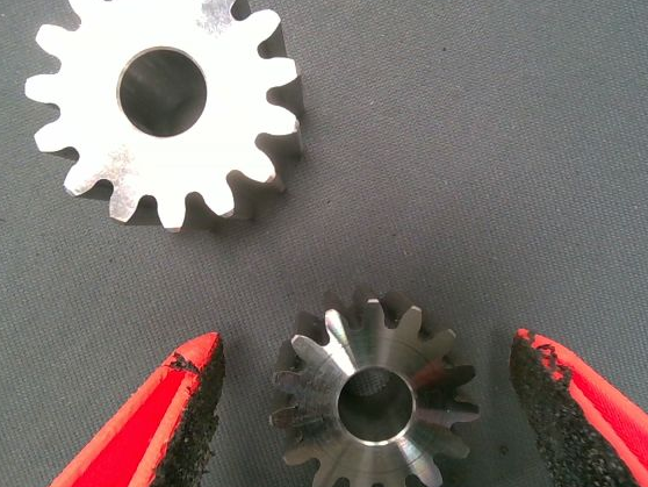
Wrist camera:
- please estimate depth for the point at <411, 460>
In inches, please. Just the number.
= 3
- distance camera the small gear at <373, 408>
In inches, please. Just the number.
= 4
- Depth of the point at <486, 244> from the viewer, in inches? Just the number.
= 4
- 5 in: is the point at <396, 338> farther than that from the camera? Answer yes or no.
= no
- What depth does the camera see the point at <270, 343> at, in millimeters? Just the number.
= 110
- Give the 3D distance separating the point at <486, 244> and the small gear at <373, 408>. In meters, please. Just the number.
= 0.05
